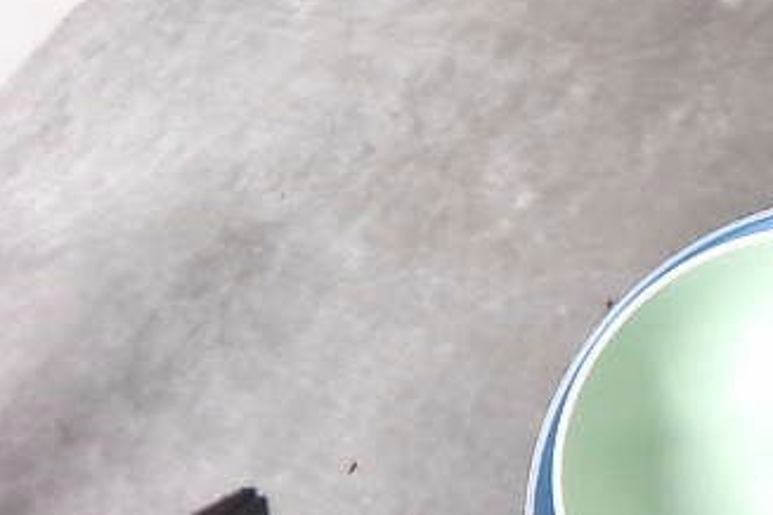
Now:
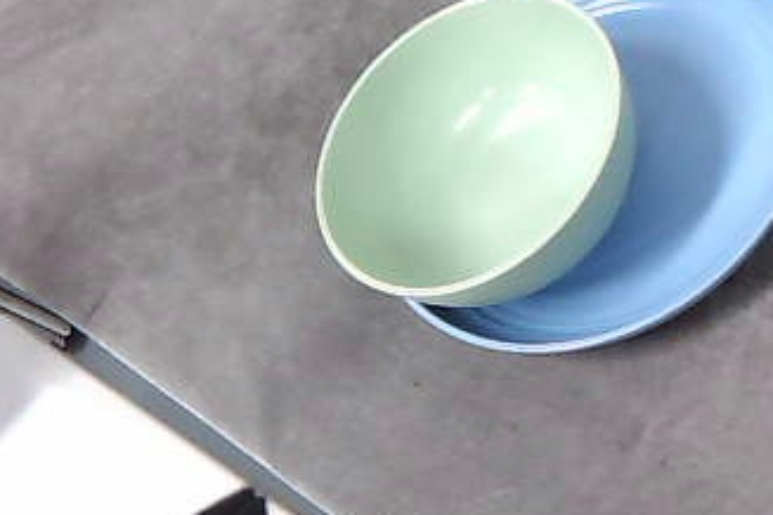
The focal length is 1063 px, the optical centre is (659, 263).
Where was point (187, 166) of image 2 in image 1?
[56, 449]
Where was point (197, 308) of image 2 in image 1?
out of view
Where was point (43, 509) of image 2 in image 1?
out of view
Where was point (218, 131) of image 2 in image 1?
[92, 408]
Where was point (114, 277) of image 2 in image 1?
out of view
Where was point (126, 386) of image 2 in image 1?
out of view
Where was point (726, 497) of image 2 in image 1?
out of view
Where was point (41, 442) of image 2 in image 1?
out of view
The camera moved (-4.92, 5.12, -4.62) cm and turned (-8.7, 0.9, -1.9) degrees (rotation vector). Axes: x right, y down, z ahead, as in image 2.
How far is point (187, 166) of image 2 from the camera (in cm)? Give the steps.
Match in image 1: (56, 449)
Lens distortion: small
With the camera's turn undone = (56, 449) rotated by (8.7, -0.9, 1.9) degrees = (39, 267)
Shift in x = 39 - 187 = -148 px
Pixels from centre = 39 - 659 = -620 px
Depth = (focal length * move right - pixels from centre * move ahead) / shift = (1063 * (-4.92) - (-620) * (-4.62)) / (-148) = (-5229.96 - 2864.4) / (-148) = -8094.36 / (-148) = 54.7 cm
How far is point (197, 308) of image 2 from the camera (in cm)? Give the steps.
Match in image 1: out of view, so can't triangulate
Depth by eye ~ 50.0 cm
